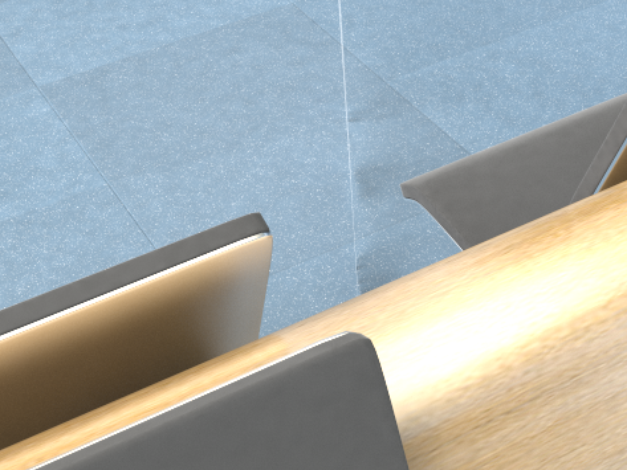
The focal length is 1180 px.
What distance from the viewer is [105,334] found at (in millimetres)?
1101

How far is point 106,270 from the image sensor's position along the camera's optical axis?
1.06m

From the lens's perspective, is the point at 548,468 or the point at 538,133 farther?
the point at 538,133

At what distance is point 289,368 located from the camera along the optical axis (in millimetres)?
947

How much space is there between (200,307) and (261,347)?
3.0 inches

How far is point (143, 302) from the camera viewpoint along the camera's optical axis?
1.09 meters

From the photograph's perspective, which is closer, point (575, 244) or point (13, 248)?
point (575, 244)

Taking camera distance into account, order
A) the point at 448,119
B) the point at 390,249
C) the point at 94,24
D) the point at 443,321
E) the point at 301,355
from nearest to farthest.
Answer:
1. the point at 301,355
2. the point at 443,321
3. the point at 390,249
4. the point at 448,119
5. the point at 94,24

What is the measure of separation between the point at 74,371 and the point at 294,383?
0.93ft

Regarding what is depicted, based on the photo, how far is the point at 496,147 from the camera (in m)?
2.01

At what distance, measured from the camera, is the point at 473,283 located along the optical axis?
1.17 meters

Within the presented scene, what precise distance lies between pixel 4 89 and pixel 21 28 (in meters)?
0.31

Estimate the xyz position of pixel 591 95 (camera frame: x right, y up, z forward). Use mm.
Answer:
(665, 331, 2824)

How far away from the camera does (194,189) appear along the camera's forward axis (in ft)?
8.70

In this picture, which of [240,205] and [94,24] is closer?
[240,205]

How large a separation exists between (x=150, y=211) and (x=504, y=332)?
1.57 meters

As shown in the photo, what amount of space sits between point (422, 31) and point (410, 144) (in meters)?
0.51

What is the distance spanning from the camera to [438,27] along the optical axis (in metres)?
3.12

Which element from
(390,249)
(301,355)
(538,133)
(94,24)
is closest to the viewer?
(301,355)

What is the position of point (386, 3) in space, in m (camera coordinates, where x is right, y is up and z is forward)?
(0.20, 0.63, 3.24)

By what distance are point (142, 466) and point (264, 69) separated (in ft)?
7.23

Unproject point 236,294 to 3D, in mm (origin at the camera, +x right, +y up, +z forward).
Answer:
(-77, -60, 1174)

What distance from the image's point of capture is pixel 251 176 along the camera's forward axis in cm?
267
